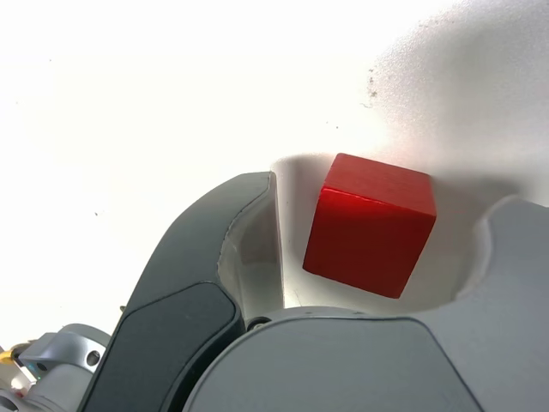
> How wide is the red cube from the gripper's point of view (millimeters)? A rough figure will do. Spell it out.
Forty millimetres.
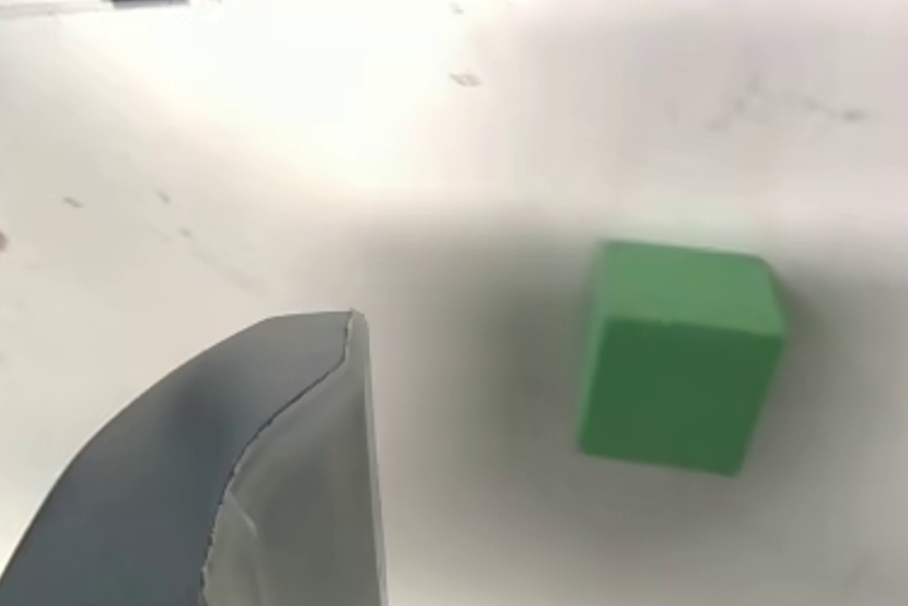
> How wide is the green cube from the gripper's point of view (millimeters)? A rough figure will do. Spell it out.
Forty-one millimetres.
